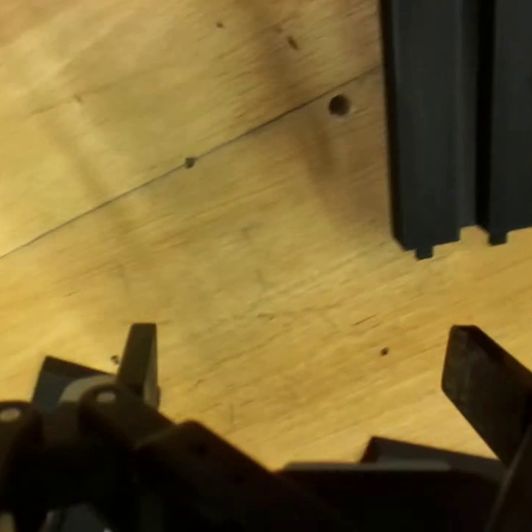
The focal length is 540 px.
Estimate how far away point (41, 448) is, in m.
0.105
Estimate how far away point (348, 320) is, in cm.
28.2
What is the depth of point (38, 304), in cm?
27.3
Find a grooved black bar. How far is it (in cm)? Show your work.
Location: (426, 28)
Edge pixels: (388, 129), (473, 127)
Size in pixels = √((473 − 388)² + (129 − 127)²) = 85 px
True size ≈ 3.4 cm
Distance from the camera = focal length × true size ÷ size in pixels = 540 × 3.4 ÷ 85 = 21.6 cm
